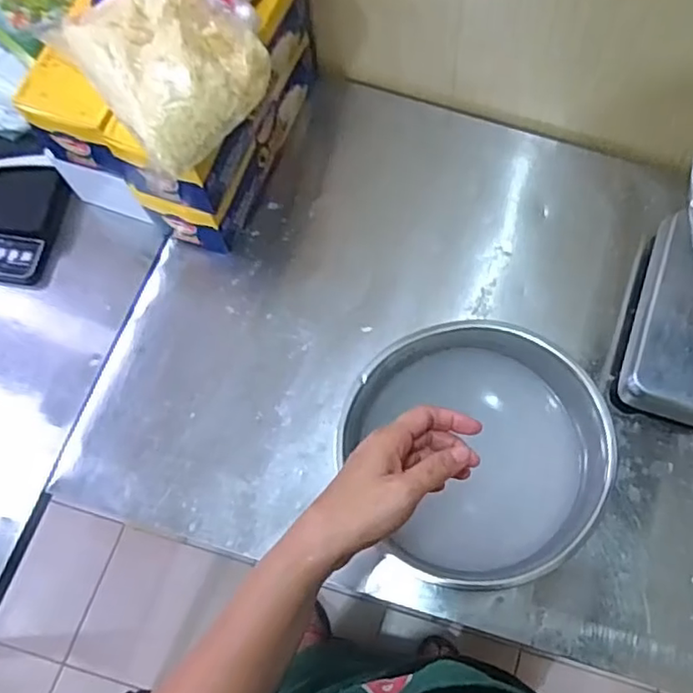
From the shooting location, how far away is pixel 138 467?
683 mm

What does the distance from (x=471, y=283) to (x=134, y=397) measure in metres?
0.399

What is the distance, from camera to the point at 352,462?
0.419m

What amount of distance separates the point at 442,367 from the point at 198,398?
0.267m

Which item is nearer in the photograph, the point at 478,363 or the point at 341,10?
the point at 478,363

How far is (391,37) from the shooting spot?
80.5 cm

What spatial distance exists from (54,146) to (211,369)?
0.280m

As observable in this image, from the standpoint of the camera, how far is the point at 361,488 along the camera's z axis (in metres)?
0.397

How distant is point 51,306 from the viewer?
77.9 centimetres

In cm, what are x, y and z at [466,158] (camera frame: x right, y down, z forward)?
(15.6, -23.4, 81.4)

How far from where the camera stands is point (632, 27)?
2.177 feet

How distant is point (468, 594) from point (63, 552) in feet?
3.197

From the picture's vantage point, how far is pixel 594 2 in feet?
2.159

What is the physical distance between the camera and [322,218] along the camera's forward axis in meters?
0.802

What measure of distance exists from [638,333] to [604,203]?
18.8 centimetres

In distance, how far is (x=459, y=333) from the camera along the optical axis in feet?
2.075

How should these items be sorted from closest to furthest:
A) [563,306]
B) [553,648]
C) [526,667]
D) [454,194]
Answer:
1. [553,648]
2. [563,306]
3. [454,194]
4. [526,667]

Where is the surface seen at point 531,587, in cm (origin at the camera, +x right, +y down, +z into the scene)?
(18.8, 24.5, 59.1)

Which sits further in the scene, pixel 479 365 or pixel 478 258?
pixel 478 258

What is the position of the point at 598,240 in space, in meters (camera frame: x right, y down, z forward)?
(0.303, -0.126, 0.734)

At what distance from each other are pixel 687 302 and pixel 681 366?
7.2 centimetres

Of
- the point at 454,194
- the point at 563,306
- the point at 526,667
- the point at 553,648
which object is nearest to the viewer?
the point at 553,648

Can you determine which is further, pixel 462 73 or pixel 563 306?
pixel 462 73
